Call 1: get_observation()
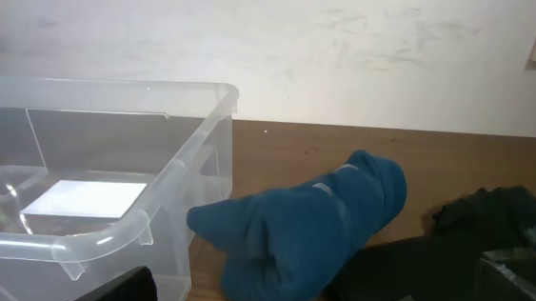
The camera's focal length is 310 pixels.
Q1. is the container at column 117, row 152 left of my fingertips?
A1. Yes

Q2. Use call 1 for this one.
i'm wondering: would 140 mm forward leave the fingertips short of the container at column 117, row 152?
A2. Yes

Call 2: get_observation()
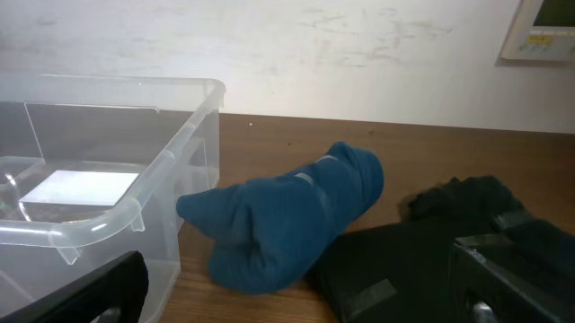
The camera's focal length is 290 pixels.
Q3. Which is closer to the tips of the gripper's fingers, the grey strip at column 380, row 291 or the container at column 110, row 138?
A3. The grey strip

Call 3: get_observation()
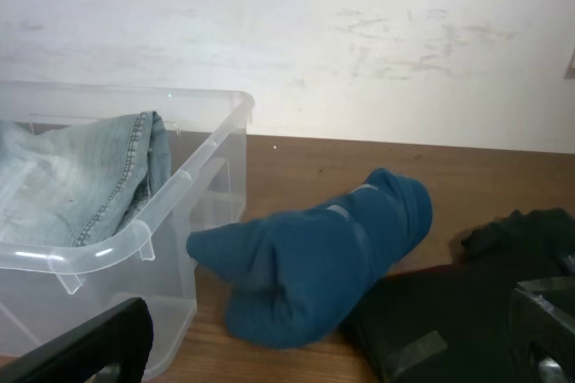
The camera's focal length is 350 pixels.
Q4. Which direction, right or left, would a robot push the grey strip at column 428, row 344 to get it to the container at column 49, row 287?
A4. Left

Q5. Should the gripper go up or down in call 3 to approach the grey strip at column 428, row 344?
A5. Down

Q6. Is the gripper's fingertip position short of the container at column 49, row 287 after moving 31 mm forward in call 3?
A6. Yes

